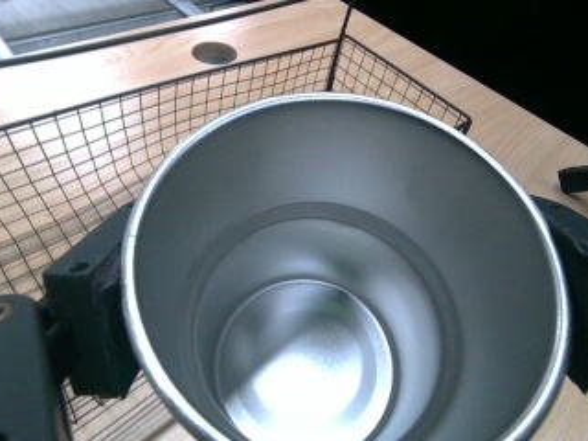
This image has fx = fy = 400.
How far away does point (530,160) sit from the point where this was shot, in cm?
Answer:
The camera depth at point (530,160) is 39.9 centimeters.
Say which is nearer to the lens: point (344,329) or point (482,103).
Answer:
Measured from the camera, the closer of point (344,329) and point (482,103) is point (344,329).
I want to know how far point (92,327) is from the camera. (in cm)
Answer:
The distance from the camera to point (92,327) comes out to 6.9 centimeters.
I wonder if point (329,22) is further away from the camera than point (195,124).
Answer:
yep
Point (530,160) is how far from point (344,329), in cm?
Answer:
Straight-line distance, point (344,329) to point (530,160): 38.0 centimeters.
Is it more than 200 centimeters from the camera to point (2,24)?
Answer:
nope
